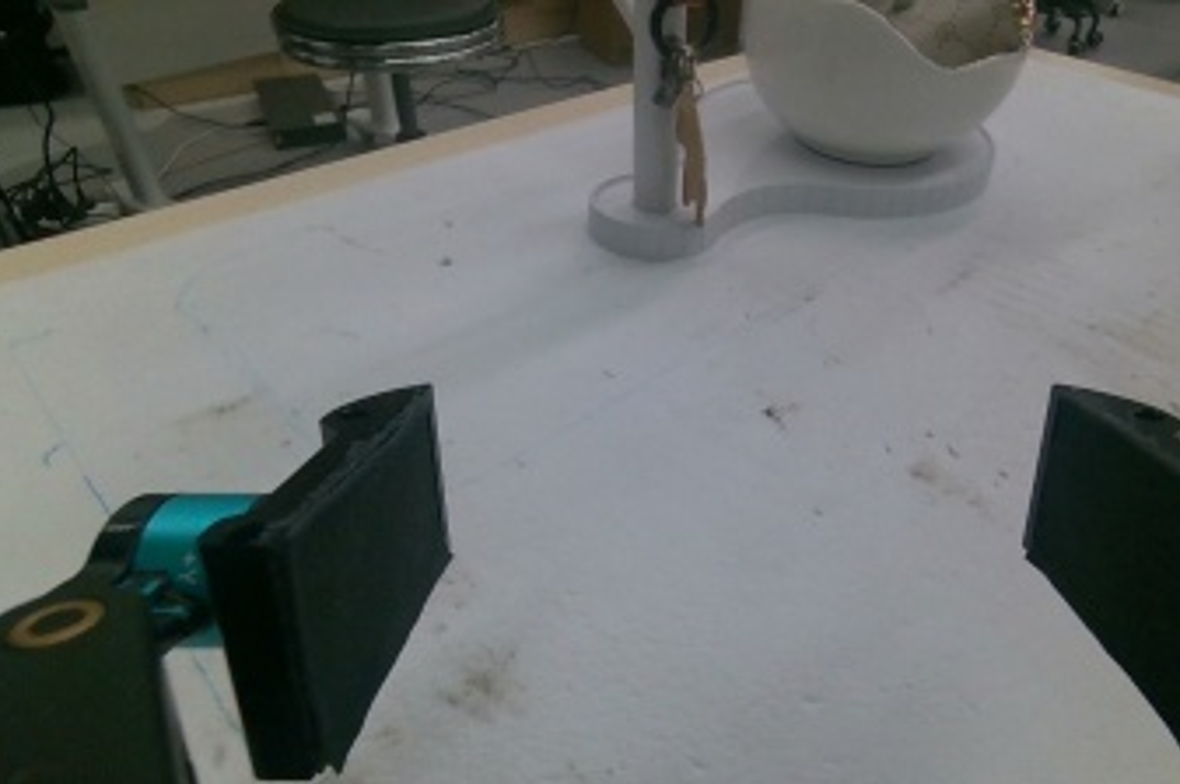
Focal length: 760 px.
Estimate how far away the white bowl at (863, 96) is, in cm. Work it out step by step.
Actual span ≈ 11.4 cm
Edges: (749, 53), (985, 117)
Span in pixels = √((985 - 749)² + (117 - 53)²) = 245 px
Distance from the camera = focal length × actual span / span in pixels = 760 × 11.4 / 245 = 35.4 cm
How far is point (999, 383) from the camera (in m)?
0.271
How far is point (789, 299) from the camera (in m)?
0.307
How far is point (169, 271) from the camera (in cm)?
29.9
